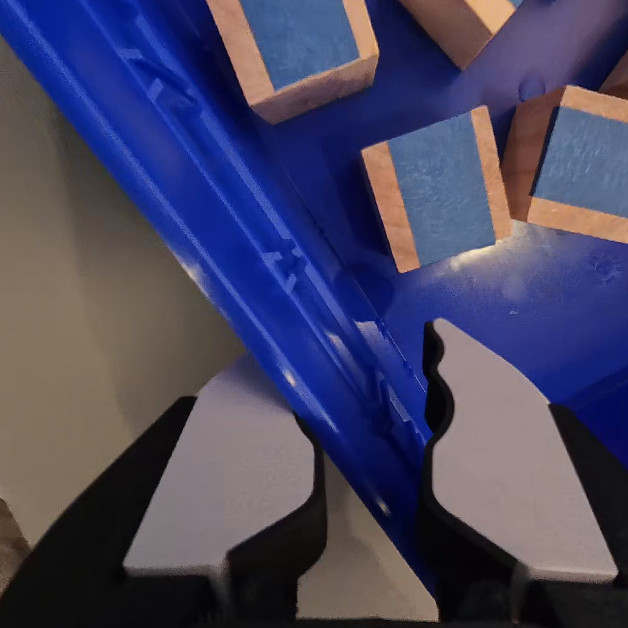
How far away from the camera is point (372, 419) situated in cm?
11.0

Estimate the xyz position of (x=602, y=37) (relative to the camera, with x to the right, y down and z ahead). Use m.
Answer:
(0.099, -0.094, 0.145)

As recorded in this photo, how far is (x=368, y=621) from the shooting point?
0.050m

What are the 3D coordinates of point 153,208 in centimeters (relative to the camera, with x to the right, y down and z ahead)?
(-2.7, -1.8, 8.3)

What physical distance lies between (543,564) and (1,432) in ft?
0.767

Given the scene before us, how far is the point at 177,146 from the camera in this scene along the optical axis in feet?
0.317

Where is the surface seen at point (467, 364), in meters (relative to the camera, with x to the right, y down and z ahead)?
(0.038, 0.012, 0.101)

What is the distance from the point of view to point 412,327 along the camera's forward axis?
0.178m

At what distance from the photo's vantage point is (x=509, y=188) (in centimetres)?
14.3

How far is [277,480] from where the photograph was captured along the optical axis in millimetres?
75

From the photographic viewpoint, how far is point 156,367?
201mm

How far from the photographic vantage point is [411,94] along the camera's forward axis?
0.155 meters

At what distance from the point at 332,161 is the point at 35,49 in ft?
0.321

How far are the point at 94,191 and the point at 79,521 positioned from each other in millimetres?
143

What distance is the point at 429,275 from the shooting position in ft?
0.563
